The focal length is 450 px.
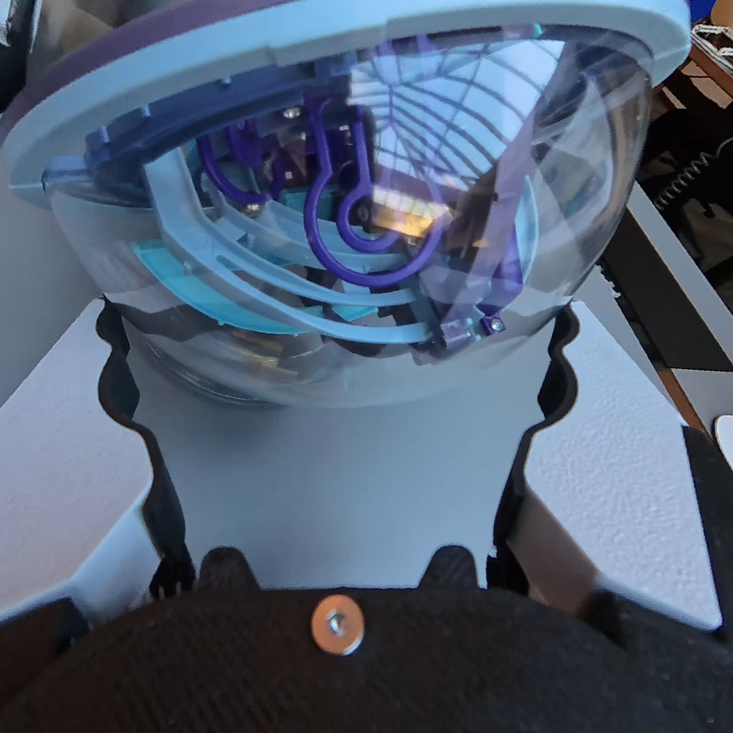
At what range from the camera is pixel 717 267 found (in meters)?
1.694

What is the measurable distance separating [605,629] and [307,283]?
68 millimetres

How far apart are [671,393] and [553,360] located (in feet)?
0.952

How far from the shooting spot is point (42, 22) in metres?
0.078

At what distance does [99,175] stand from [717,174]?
213.8cm

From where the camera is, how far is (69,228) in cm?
8.6

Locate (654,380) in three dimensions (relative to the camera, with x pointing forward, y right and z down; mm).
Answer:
(327, 201, 6)

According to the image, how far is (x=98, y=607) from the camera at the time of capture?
0.064 meters

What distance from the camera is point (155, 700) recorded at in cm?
4.8

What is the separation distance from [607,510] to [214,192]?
0.081 metres

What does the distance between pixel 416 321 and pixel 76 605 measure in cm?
7.0

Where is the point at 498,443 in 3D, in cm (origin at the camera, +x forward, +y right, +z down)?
(23.6, 6.6, 3.6)

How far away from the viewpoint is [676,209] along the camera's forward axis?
85.64 inches

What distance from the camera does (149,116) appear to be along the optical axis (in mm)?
63

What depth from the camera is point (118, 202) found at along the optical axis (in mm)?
76

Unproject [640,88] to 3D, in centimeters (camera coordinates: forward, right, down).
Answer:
(8.3, 5.3, -5.5)

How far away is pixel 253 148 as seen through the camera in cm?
7.0
